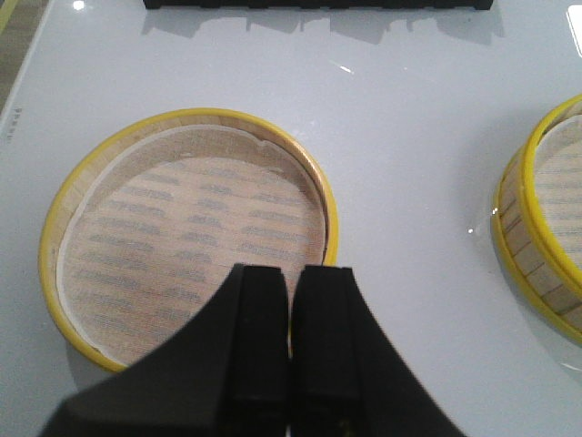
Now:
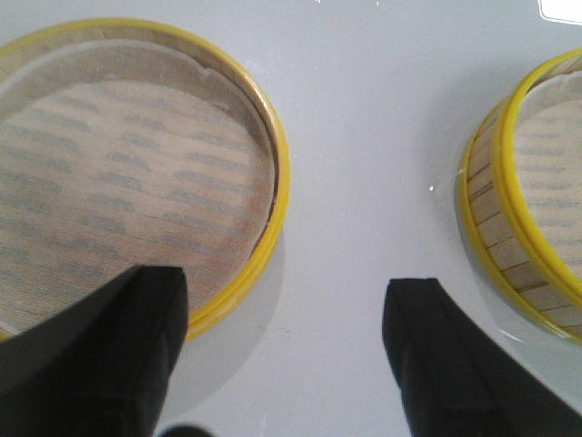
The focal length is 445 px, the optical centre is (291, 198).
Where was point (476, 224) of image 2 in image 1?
[513, 255]
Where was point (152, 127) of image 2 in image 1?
[221, 193]
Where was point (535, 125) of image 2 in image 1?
[557, 162]
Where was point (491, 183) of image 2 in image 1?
[519, 217]
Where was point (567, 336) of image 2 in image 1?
out of view
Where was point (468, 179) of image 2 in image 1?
[500, 216]
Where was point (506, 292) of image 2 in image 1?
[548, 317]
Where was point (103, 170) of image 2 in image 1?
[185, 231]
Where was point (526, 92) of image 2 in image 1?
[543, 134]
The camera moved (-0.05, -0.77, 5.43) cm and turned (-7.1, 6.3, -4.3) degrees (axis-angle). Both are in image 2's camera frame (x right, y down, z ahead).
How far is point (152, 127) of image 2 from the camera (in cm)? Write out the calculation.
In image 1: (221, 193)
Lens distortion: small
Corrected for the turn = (221, 193) rotated by (7.1, -6.3, 4.3) degrees = (171, 129)
Shift in x = 171 − 152 = 19 px
Pixels from centre = 171 − 291 = -120 px
Depth = (focal length × move right − pixels from centre × move ahead) / shift = (445 × (-0.05) − (-120) × 5.43) / 19 = (-22.25 − (-651.6)) / 19 = 629.35 / 19 = 33.1 cm
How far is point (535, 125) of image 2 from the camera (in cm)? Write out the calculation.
In image 1: (557, 162)
Lens distortion: small
Corrected for the turn = (557, 162) rotated by (7.1, -6.3, 4.3) degrees = (502, 127)
Shift in x = 502 − 535 = -33 px
Pixels from centre = 502 − 291 = 211 px
Depth = (focal length × move right − pixels from centre × move ahead) / shift = (445 × (-0.05) − 211 × 5.43) / (-33) = (-22.25 − 1145.73) / (-33) = -1167.98 / (-33) = 35.4 cm
